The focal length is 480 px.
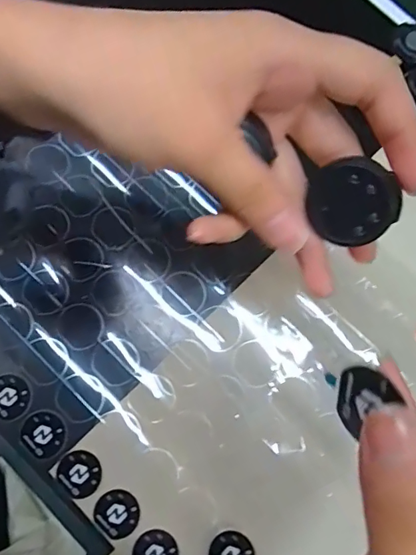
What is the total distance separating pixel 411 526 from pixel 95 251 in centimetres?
22.5

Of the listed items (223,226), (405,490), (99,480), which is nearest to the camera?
(405,490)

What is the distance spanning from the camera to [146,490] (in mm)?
259

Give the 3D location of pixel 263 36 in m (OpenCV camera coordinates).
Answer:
(0.016, -0.072, 0.143)

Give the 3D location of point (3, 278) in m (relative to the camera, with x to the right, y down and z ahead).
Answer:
(-0.120, 0.001, 0.283)

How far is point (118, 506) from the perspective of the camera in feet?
0.843

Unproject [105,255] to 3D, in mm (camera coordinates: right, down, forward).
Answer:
(-61, -13, 288)

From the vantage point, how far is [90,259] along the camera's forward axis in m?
0.287

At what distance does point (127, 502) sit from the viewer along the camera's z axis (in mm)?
257

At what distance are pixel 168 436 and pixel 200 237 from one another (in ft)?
0.466

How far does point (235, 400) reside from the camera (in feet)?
0.890

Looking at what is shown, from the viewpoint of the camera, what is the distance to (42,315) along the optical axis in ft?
0.917

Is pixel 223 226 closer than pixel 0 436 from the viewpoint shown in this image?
Yes

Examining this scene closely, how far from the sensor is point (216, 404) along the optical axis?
271 millimetres

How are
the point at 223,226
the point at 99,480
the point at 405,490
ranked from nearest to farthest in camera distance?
the point at 405,490, the point at 223,226, the point at 99,480

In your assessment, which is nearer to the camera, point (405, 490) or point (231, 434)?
point (405, 490)

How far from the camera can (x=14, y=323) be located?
0.277m

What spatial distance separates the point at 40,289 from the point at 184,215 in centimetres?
9.6

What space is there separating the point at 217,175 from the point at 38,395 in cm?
18.1

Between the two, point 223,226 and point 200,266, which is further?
point 200,266

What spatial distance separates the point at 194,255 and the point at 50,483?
149 mm

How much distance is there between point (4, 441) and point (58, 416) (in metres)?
0.033

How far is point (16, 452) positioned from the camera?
0.868ft
